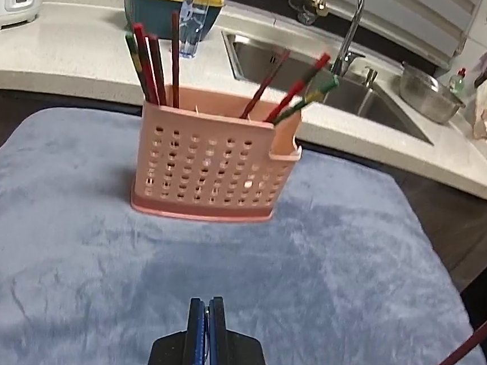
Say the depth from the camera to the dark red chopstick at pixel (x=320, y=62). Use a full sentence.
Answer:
Along the camera's viewing axis, the dark red chopstick at pixel (x=320, y=62) is 30.1 cm out.
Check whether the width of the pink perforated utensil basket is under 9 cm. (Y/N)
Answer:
N
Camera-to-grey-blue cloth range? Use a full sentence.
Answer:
The range from the camera to the grey-blue cloth is 31.1 cm.
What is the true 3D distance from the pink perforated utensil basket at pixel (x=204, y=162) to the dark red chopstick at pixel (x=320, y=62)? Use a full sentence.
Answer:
The pink perforated utensil basket at pixel (x=204, y=162) and the dark red chopstick at pixel (x=320, y=62) are 16.2 cm apart.
